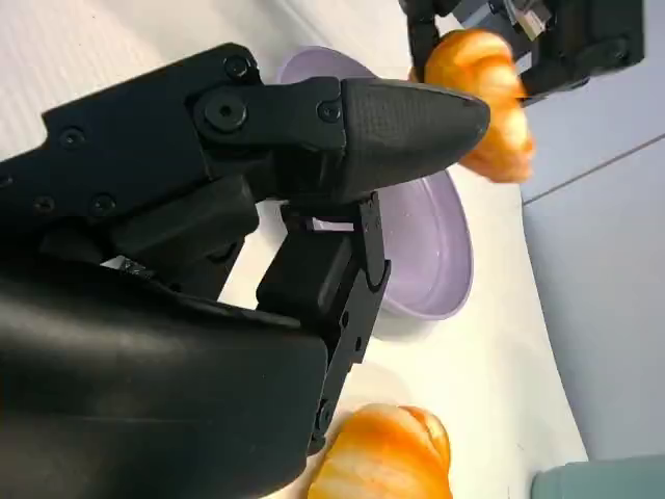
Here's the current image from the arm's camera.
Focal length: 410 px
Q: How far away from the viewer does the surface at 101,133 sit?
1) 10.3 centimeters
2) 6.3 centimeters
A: 2
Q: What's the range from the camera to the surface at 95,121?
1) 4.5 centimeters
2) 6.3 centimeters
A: 2
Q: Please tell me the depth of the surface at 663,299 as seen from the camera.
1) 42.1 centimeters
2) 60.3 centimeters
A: 1
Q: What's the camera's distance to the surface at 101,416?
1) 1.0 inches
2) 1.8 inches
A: 2
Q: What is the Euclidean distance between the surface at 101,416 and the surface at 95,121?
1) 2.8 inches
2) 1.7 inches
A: 2
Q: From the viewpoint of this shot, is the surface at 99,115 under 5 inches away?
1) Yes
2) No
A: 1
